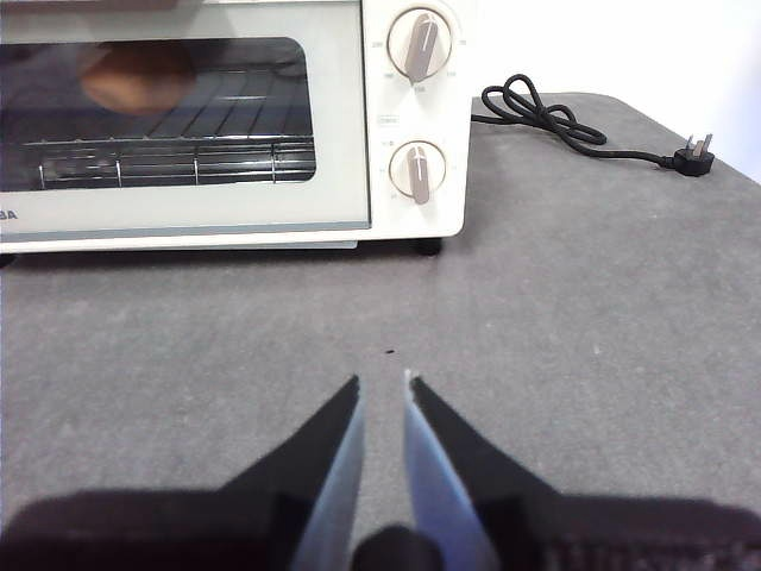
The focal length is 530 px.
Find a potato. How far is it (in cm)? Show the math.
Location: (138, 74)
Edges: (81, 78), (194, 78)
Span in pixels = 194 - 81 = 113 px
True span ~ 6.4 cm
Distance from the camera = focal length * true span / span in pixels = 530 * 6.4 / 113 = 30.0 cm
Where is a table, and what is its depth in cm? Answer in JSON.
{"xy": [571, 309], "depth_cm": 35.5}
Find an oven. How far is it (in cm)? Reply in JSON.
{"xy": [339, 131], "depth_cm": 33.8}
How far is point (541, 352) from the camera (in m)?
0.32
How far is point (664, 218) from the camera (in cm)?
46.2
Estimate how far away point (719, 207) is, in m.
0.48
